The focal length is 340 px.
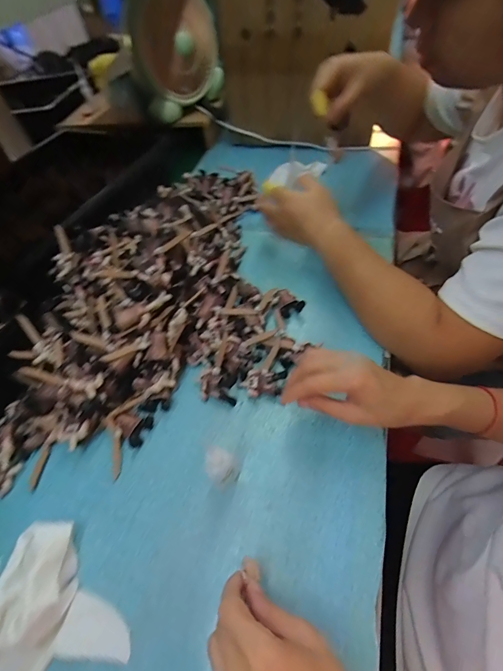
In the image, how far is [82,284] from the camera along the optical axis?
1.428ft

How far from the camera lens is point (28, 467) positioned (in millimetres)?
371

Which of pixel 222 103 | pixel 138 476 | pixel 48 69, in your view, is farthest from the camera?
pixel 48 69

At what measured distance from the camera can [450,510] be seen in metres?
0.412

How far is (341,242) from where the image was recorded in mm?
447

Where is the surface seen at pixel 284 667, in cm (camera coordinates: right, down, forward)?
(1.9, 19.8, 19.3)

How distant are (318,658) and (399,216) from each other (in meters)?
1.374

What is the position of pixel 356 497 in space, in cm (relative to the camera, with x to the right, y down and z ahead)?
(10.5, 16.4, 33.4)

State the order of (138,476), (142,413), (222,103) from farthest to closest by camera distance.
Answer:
(222,103), (142,413), (138,476)

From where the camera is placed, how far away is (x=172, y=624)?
0.913 feet

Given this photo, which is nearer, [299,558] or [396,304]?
[299,558]

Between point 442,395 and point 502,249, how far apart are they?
156mm

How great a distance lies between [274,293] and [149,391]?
0.224 meters

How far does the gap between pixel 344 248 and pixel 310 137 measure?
0.483m

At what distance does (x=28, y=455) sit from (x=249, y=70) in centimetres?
78.7

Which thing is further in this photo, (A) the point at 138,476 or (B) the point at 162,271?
(B) the point at 162,271

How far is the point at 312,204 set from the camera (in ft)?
1.539

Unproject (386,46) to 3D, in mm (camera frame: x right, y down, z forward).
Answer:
(231, -494, 599)

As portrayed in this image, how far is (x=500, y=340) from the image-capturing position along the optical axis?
35.1 centimetres

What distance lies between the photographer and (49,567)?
283 millimetres

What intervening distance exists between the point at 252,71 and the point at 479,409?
74.5cm

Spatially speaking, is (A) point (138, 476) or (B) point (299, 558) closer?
(B) point (299, 558)

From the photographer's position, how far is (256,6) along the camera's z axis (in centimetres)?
59.0
